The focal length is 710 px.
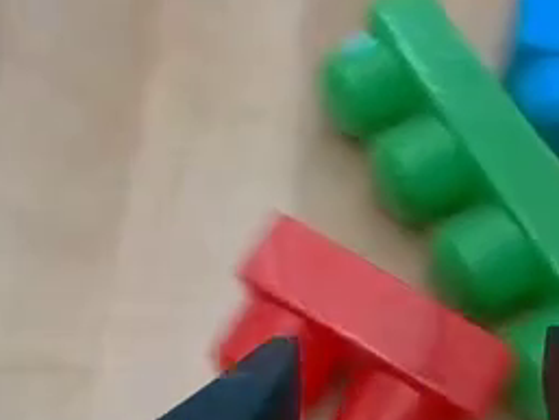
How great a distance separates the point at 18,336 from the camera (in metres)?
0.183

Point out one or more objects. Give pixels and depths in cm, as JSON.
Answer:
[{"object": "long green block", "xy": [503, 203], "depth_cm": 16.7}, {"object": "short red block", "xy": [375, 347], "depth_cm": 14.6}]

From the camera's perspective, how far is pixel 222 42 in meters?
0.234

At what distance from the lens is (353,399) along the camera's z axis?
0.149m

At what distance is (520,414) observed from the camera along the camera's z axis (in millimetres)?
165

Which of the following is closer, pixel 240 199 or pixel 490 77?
pixel 490 77

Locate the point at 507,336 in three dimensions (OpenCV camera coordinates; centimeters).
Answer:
(5.3, 2.9, 15.8)

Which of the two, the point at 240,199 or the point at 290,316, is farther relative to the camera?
the point at 240,199

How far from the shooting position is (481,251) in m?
0.164

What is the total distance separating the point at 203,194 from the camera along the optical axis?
204mm

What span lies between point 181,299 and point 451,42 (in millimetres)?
99

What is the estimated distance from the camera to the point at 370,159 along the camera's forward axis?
0.620 ft

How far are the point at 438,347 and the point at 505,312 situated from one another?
0.033m

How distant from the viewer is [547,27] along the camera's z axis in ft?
0.646

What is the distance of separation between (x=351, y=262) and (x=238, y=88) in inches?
3.50

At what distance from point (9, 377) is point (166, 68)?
10.4 cm

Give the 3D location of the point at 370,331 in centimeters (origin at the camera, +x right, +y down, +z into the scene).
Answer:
(2.0, 2.6, 14.8)

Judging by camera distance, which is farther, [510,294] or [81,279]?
[81,279]
